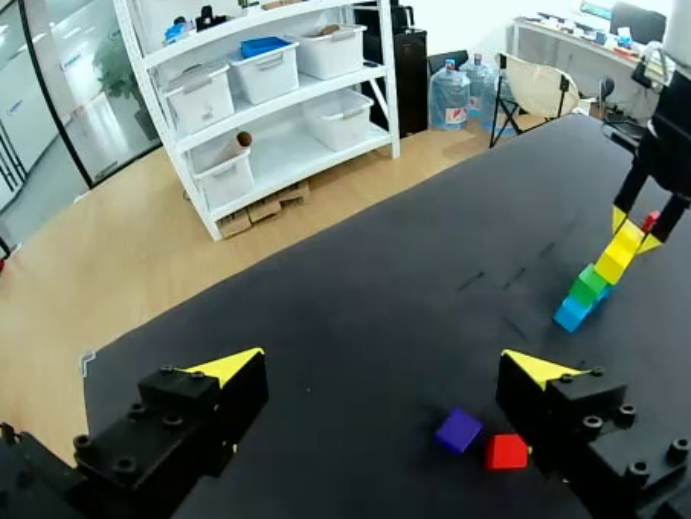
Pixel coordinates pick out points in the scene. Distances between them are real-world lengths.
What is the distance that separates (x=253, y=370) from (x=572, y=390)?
98 millimetres

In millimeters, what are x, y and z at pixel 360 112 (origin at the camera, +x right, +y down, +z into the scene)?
(67, -758, 1536)

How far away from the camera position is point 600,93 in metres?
1.212

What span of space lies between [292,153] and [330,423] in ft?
5.265

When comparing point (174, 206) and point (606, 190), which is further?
point (174, 206)

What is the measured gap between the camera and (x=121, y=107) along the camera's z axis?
2.306 meters

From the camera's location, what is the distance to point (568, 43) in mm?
1887

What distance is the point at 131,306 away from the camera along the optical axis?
4.532ft

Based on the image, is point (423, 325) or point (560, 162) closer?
point (423, 325)

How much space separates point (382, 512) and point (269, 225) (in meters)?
1.499

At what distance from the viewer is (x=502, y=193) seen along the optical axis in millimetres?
445

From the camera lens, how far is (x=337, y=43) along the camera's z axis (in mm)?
1225

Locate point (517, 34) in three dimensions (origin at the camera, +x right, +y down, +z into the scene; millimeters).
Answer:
(1373, -1846, 1872)

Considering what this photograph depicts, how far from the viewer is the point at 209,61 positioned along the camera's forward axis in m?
1.262

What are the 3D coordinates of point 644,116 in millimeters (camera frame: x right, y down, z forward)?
(2508, -1180, 1617)

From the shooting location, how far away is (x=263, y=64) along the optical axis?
44.53 inches

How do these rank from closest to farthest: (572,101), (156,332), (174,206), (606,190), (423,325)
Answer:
(423,325), (156,332), (606,190), (572,101), (174,206)

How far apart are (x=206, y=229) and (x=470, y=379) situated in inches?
65.40

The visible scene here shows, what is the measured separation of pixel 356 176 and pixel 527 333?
1.556 metres

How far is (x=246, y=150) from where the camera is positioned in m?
1.359

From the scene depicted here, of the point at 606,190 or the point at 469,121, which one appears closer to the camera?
the point at 606,190

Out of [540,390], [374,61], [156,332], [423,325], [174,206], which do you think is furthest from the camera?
[174,206]

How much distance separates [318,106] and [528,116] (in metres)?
1.484
